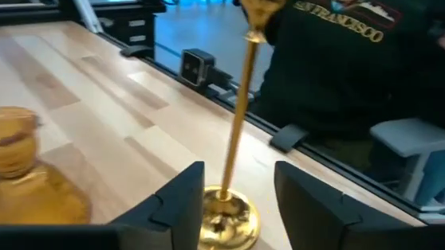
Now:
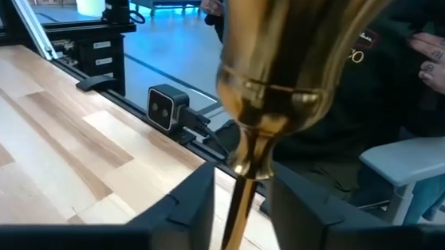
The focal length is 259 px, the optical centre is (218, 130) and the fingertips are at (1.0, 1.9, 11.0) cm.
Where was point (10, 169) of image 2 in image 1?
[78, 106]
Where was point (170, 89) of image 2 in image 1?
[200, 52]
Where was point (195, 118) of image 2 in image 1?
[220, 75]
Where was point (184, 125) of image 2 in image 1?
[210, 82]
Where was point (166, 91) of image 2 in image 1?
[197, 53]
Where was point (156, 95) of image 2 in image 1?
[189, 56]
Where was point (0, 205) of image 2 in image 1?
[75, 126]
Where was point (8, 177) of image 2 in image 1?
[77, 111]
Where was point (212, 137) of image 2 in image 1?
[234, 92]
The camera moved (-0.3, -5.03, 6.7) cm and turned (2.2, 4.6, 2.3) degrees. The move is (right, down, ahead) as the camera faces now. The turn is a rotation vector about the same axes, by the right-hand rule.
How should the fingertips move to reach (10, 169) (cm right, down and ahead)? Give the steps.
Match in image 1: (78, 106)
Lens distortion: small
Without the rotation = (78, 106) rotated by (-2.2, -4.6, -2.3) degrees = (50, 121)
Shift in y = 121 - 169 = -48 px
Pixels from centre = 121 - 130 = -9 px
Depth = (focal length * move down - pixels from centre * move ahead) / shift = (259 * (-5.03) - (-9) * 6.7) / (-48) = (-1302.77 - (-60.3)) / (-48) = -1242.47 / (-48) = 25.9 cm
Right of the camera: about -21.1 cm
Down from the camera: about 4.0 cm
Offset = (right, down, depth) - fingertips = (-21.1, 4.0, 25.9) - (1.0, 1.9, 11.0) = (-22.1, 2.1, 14.9) cm
Between the fingers? no
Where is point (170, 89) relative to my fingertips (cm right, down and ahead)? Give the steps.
Match in image 1: (200, 52)
Lens distortion: small
Without the rotation = (200, 52) rotated by (-2.2, -4.6, -2.3) degrees = (176, 63)
Shift in y = 63 - 89 = -26 px
Pixels from centre = 63 - 130 = -67 px
Depth = (focal length * move down - pixels from centre * move ahead) / shift = (259 * (-5.03) - (-67) * 6.7) / (-26) = (-1302.77 - (-448.9)) / (-26) = -853.87 / (-26) = 32.8 cm
Right of the camera = (x - centre x) * depth / focal length = (170 - 218) * 32.8 / 259 = -6.1 cm
Down from the camera = (y - centre y) * depth / focal length = (89 - 130) * 32.8 / 259 = -5.2 cm
Offset = (right, down, depth) - fingertips = (-6.1, -5.2, 32.8) - (1.0, 1.9, 11.0) = (-7.1, -7.1, 21.8) cm
Between the fingers? no
